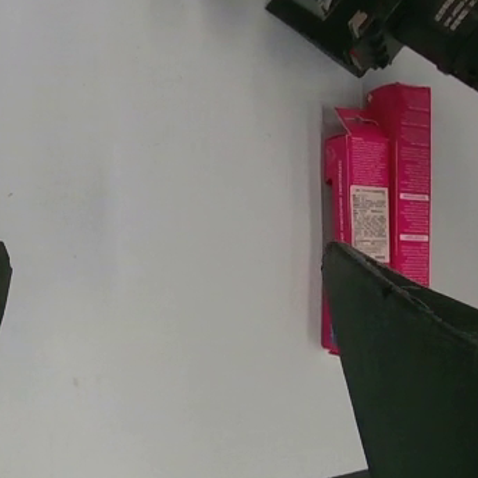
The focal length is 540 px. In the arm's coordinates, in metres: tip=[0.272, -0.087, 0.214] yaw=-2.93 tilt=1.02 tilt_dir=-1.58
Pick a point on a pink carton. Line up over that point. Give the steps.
Pink carton: pixel (355, 156)
Spot straight below the gripper: (59, 252)
Error right in the image ≈ 0.205 m
Error up in the image ≈ 0.067 m
Image right, in the arm's axes = (cos(yaw), sin(yaw)) = (cos(-2.93), sin(-2.93)) = (-0.978, -0.210)
Image up, in the arm's axes = (-sin(yaw), cos(yaw)) = (0.210, -0.978)
Move = error right · image right + error up · image up = 0.205 · (-0.978, -0.210) + 0.067 · (0.210, -0.978) = (-0.186, -0.109) m
Goal = tip + move = (0.272, -0.087) + (-0.186, -0.109) = (0.086, -0.196) m
Distance to move = √((-0.186)² + (-0.109)²) = 0.216 m
Lined up before the move (within 0.02 m)? 0.216 ≥ 0.02, so no
